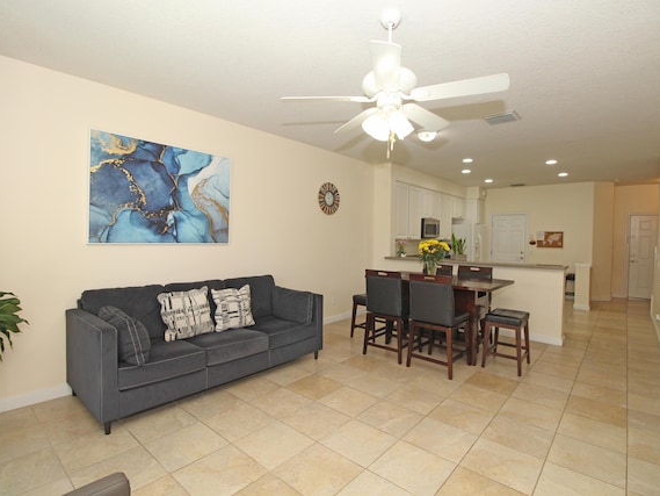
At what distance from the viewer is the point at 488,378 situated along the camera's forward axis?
3519 mm

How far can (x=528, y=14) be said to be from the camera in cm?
205

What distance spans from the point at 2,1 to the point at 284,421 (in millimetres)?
3159

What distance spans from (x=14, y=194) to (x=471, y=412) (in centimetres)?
395

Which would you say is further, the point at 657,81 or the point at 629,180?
the point at 629,180

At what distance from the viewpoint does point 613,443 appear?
242 cm

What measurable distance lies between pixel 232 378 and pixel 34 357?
156 cm

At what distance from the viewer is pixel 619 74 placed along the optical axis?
2772mm

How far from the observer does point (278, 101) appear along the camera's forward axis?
343cm

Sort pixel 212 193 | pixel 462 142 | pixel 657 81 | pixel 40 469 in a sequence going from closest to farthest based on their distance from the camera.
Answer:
pixel 40 469
pixel 657 81
pixel 212 193
pixel 462 142

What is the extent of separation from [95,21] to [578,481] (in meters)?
3.96

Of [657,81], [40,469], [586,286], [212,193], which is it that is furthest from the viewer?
[586,286]

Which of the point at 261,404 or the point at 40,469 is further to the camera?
the point at 261,404

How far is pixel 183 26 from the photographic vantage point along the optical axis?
7.36 feet

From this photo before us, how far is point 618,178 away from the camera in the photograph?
23.5 ft

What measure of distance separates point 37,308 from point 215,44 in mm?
2472

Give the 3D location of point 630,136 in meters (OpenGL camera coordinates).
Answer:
(3.69, 1.37, -4.37)

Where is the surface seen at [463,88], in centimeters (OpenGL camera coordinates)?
(72, 86, -193)

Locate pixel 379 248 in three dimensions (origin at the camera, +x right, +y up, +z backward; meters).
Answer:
(0.88, 0.00, -6.30)

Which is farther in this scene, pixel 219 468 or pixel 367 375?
pixel 367 375

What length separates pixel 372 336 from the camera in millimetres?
4364

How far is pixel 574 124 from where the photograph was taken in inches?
156

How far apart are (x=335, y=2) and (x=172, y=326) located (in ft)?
9.07
